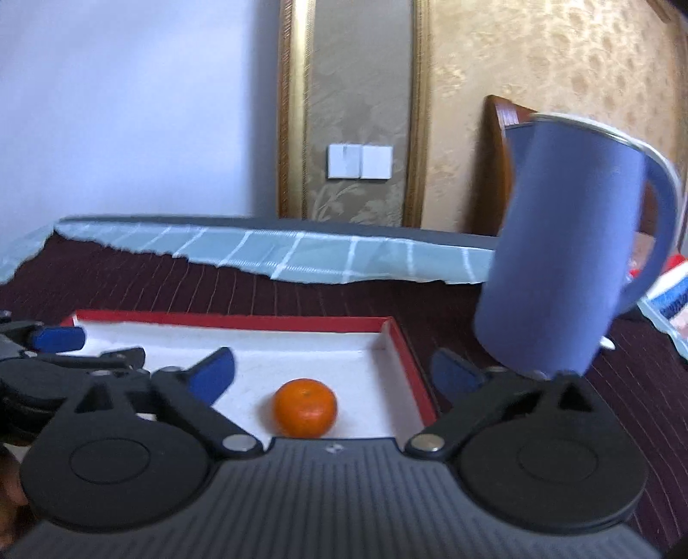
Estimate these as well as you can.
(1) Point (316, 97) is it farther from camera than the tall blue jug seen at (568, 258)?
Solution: yes
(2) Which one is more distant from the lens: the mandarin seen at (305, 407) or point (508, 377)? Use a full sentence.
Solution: Comparing how far the mandarin seen at (305, 407) and point (508, 377) are from the camera, the farther is the mandarin seen at (305, 407).
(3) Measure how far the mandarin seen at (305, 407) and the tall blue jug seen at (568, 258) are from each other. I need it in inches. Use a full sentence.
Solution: The direct distance between the mandarin seen at (305, 407) and the tall blue jug seen at (568, 258) works out to 8.7 inches.
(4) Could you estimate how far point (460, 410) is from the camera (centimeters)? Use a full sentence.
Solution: The distance between the lens and point (460, 410) is 6.7 centimeters.
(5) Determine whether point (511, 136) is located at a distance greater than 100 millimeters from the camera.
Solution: yes
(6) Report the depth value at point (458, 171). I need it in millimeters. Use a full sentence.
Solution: The range from the camera to point (458, 171) is 911 millimeters.
